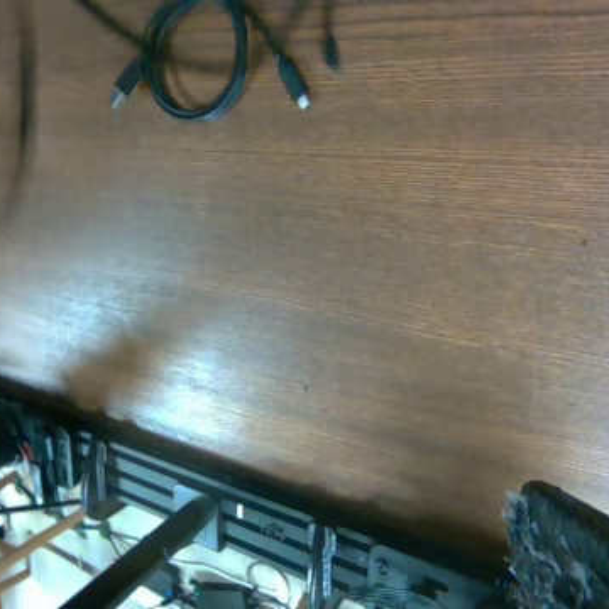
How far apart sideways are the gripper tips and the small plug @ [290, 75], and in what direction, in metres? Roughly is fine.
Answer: 0.02 m to the right
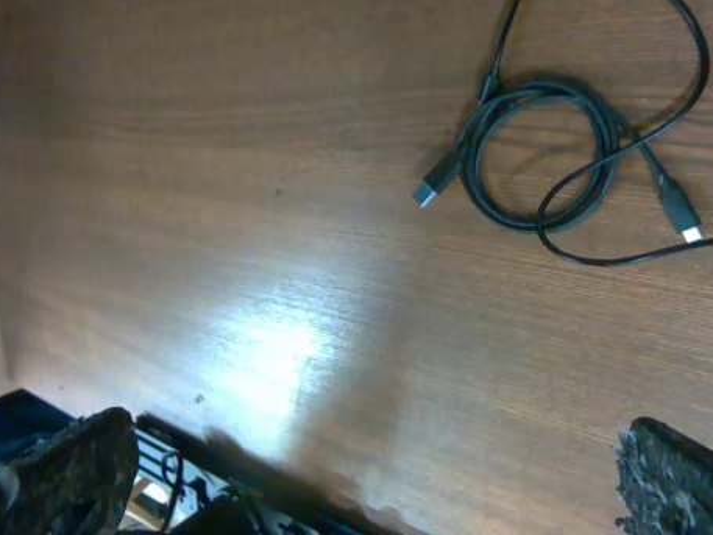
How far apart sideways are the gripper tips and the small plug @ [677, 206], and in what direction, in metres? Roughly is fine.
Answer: 0.15 m to the right
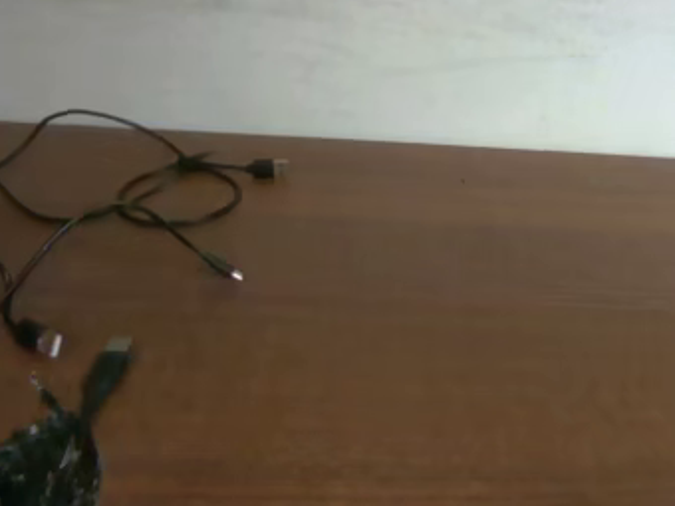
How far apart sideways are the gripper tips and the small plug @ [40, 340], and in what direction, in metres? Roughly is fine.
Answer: 0.20 m to the left
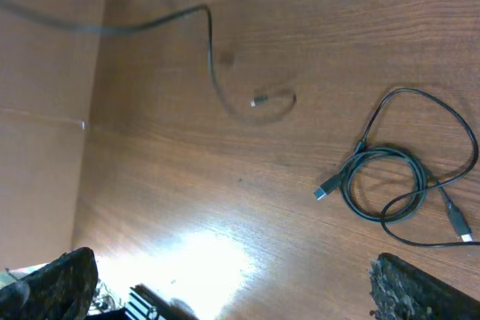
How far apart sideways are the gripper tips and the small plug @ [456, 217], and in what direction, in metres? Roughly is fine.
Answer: 0.22 m to the right
